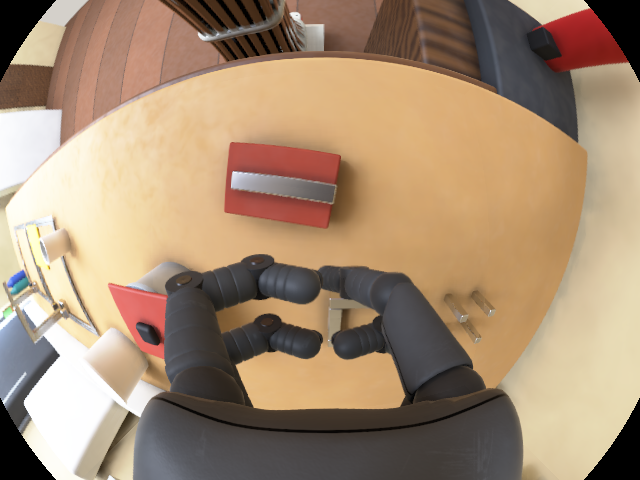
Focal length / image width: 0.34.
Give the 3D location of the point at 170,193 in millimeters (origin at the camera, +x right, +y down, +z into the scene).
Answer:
(-215, -67, 252)

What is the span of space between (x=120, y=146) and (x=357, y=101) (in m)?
0.374

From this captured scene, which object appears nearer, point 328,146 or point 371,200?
point 328,146

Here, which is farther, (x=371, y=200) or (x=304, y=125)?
(x=371, y=200)

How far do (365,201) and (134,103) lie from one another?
1.281 ft

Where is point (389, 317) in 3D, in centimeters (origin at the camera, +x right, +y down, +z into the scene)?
(2.2, 2.5, 6.3)

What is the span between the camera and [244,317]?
32.2cm

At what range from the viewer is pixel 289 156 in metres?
0.203

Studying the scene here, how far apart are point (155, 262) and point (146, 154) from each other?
180mm

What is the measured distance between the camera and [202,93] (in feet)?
0.670

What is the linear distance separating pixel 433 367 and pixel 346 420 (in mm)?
25

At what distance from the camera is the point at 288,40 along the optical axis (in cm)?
49.2

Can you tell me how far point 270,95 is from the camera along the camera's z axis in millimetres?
209

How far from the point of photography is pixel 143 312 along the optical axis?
210 mm

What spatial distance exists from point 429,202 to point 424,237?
0.048 m

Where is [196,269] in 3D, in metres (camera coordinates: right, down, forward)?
(-0.191, 0.046, 0.294)

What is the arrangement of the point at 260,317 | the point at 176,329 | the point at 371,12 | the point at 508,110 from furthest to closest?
the point at 371,12 > the point at 508,110 > the point at 260,317 > the point at 176,329

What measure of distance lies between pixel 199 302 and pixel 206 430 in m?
0.048

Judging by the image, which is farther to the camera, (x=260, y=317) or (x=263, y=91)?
(x=263, y=91)

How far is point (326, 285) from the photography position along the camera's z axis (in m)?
0.121

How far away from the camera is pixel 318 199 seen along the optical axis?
0.208 meters

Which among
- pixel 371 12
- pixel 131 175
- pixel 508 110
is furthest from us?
pixel 371 12

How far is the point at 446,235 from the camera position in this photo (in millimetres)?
265
